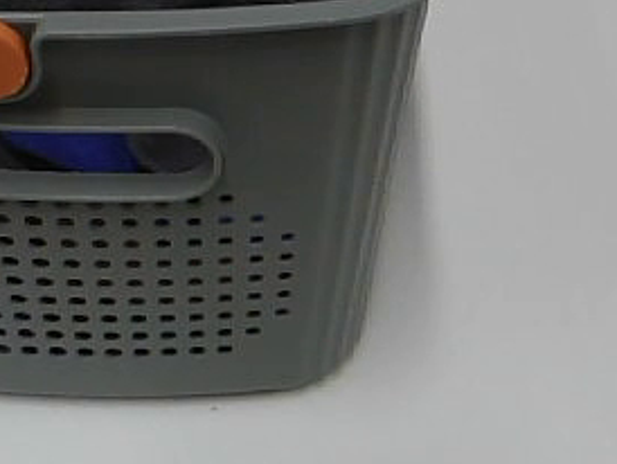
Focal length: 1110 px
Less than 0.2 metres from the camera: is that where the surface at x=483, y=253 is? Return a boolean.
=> False
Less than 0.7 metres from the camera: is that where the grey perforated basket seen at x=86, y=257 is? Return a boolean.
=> True
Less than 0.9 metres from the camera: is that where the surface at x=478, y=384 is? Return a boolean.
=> True
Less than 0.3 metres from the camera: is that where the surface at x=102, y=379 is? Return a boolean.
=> False
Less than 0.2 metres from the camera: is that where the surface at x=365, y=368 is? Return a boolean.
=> False
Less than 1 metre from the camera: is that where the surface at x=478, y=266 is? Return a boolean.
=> True
